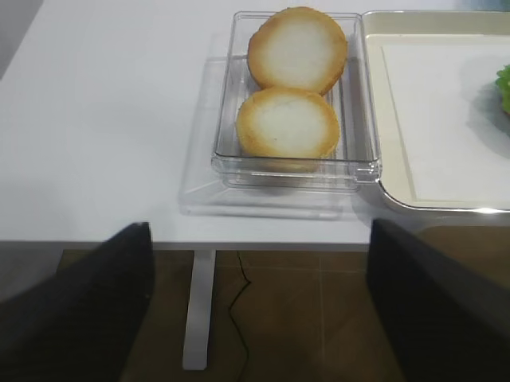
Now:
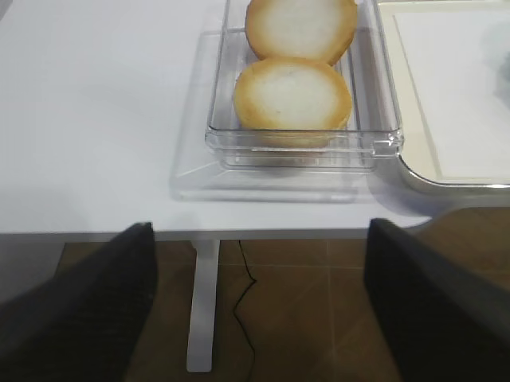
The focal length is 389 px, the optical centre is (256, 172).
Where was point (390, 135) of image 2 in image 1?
[371, 164]
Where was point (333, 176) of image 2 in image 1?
[322, 195]
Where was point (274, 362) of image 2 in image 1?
[266, 361]
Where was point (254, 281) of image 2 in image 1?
[249, 282]
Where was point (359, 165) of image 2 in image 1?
[345, 186]
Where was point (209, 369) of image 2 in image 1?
[204, 367]
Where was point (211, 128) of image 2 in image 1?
[217, 154]
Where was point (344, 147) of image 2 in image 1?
[332, 173]
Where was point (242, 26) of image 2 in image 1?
[244, 54]
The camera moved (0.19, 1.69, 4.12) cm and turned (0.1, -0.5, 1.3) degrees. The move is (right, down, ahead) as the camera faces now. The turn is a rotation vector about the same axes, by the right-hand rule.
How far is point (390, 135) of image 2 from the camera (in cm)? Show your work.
In image 1: (371, 164)
Lens distortion: small
Corrected for the turn = (371, 164) rotated by (-0.1, 0.5, -1.3) degrees = (374, 162)
Disparity in y = 162 - 135 = 27 px
Pixels from centre = 162 - 172 = -10 px
Depth = (focal length · move down - pixels from centre · move ahead) / disparity = (389 · 1.69 - (-10) · 4.12) / 27 = (657.41 - (-41.2)) / 27 = 698.61 / 27 = 25.9 cm
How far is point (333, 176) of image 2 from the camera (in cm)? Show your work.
In image 1: (322, 195)
Lens distortion: small
Corrected for the turn = (322, 195) rotated by (-0.1, 0.5, -1.3) degrees = (326, 194)
Disparity in y = 194 - 176 = 18 px
Pixels from centre = 194 - 172 = 22 px
Depth = (focal length · move down - pixels from centre · move ahead) / disparity = (389 · 1.69 - 22 · 4.12) / 18 = (657.41 - 90.64) / 18 = 566.77 / 18 = 31.5 cm
